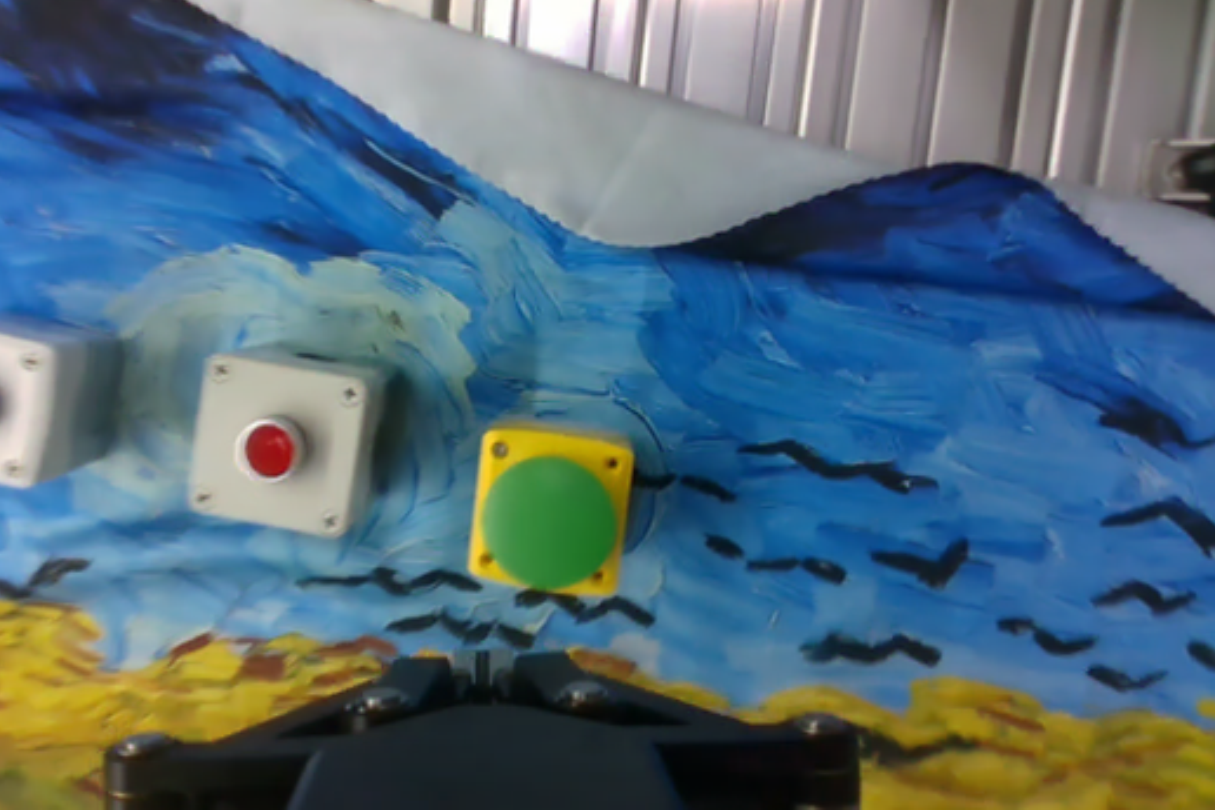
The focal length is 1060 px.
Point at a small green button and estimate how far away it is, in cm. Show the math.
Location: (549, 507)
Endpoints: (483, 523), (615, 523)
Size in the image = 615 − 483 = 132 px
Actual size ≈ 5.8 cm
Depth = focal length × actual size / size in the image = 1060 × 5.8 / 132 = 46.6 cm
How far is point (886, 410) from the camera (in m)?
0.53
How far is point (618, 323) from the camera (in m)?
0.53
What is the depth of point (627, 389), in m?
0.54
